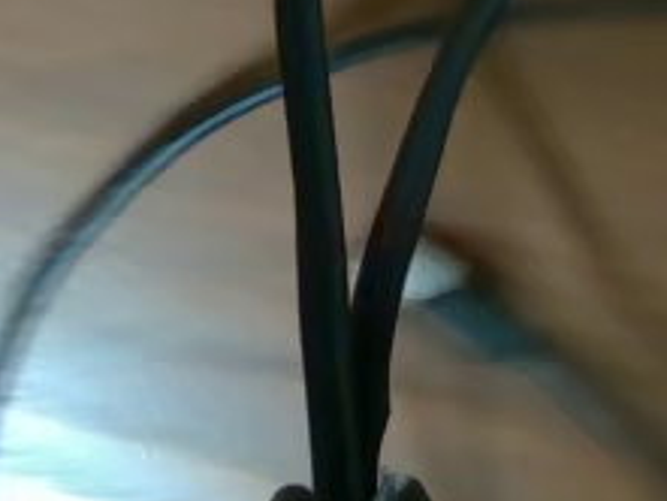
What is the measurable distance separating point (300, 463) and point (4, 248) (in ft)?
0.229

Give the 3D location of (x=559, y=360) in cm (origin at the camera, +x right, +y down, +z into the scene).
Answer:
(4.5, 2.2, 19.4)

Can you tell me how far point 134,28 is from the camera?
17.1cm

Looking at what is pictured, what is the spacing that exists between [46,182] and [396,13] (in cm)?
7.0

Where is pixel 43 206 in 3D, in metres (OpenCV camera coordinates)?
(-0.052, -0.008, 0.177)

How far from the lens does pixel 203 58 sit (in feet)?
0.570

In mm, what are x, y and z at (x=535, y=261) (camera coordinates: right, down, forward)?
(39, 2, 189)

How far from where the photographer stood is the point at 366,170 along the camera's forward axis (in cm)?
18.1

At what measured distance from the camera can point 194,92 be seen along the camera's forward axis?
17.5cm

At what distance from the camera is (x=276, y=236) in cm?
18.3

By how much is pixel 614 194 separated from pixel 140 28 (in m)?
0.093

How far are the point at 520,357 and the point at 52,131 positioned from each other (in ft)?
0.323

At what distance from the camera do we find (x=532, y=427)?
19.7 cm

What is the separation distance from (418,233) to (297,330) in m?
0.029

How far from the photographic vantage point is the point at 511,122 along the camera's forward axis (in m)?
0.182

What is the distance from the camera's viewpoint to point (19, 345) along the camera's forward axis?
183mm

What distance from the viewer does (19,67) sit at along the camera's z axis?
171 mm
